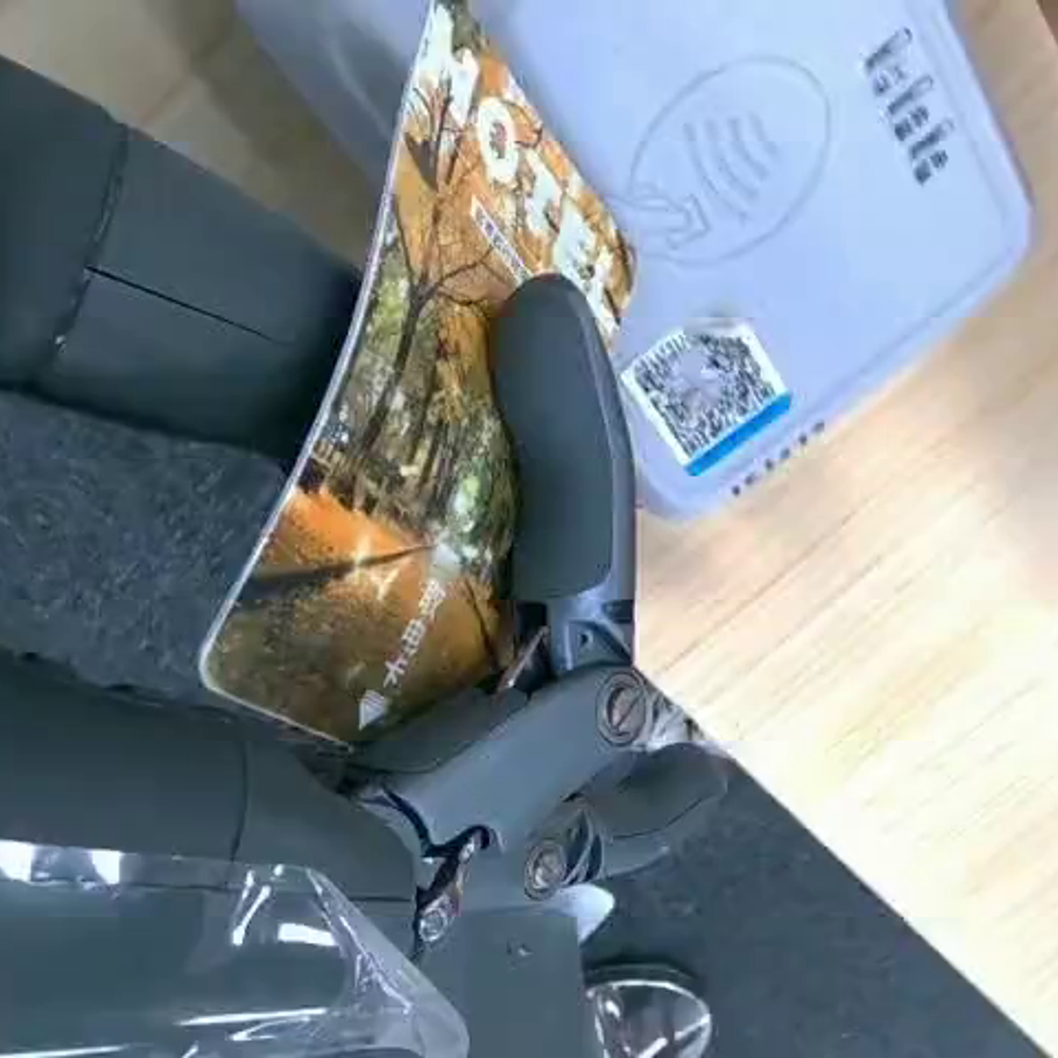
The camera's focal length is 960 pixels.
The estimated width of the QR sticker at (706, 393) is 0.022 metres.
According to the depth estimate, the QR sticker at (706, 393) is 0.161 metres from the camera.
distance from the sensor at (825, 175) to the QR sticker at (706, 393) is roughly 0.038 metres
